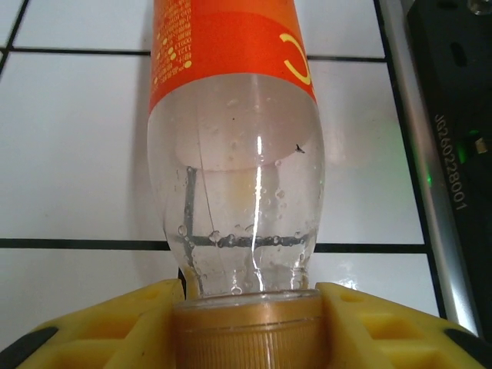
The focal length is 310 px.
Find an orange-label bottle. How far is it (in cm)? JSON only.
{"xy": [231, 93], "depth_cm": 9.0}
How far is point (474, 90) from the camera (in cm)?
14.2
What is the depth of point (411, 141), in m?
0.143
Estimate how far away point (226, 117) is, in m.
0.087
